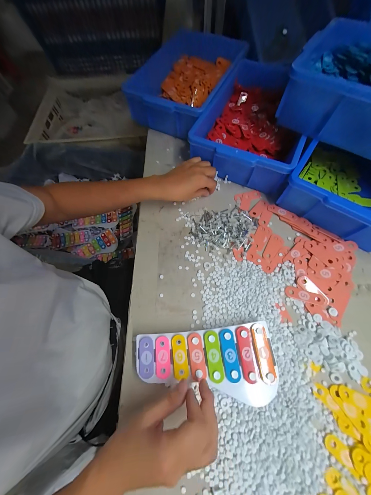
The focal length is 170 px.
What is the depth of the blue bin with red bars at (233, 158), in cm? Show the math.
Edges: (288, 68), (221, 177)
Actual size ≈ 33.9 cm
Size in the image = √((288 − 221)² + (177 − 68)²) = 128 px
Distance = focal length × actual size / size in the image = 170 × 33.9 / 128 = 45.0 cm
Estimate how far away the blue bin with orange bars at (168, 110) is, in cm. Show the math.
Edges: (213, 34), (146, 127)
Actual size ≈ 33.7 cm
Size in the image = √((213 − 146)² + (127 − 34)²) = 115 px
Distance = focal length × actual size / size in the image = 170 × 33.7 / 115 = 49.8 cm
